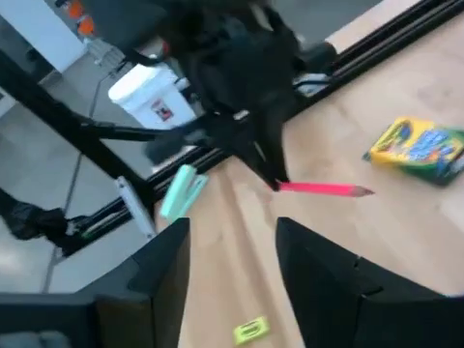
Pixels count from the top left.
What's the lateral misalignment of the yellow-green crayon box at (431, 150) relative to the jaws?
About 279 mm to the right, I think.
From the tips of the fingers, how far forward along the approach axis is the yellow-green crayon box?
Still 284 mm.
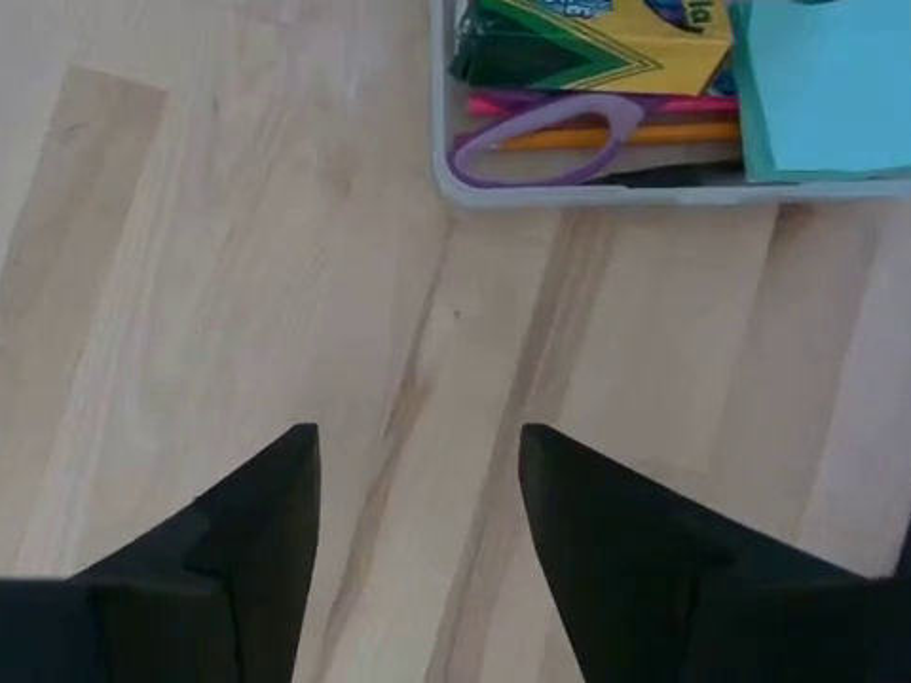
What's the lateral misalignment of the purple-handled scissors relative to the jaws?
About 65 mm to the right, I think.
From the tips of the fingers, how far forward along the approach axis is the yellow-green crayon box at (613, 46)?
Still 164 mm.
